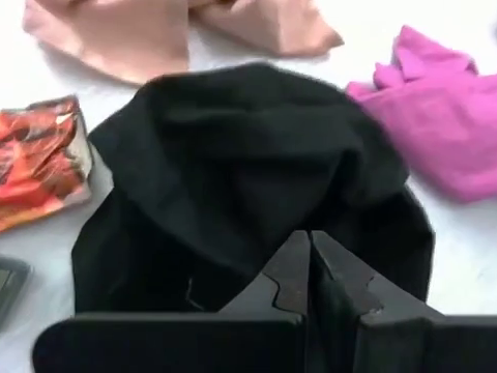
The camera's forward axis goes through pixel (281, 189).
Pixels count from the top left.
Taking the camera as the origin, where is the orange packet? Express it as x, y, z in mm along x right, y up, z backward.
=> (-149, 10, -182)
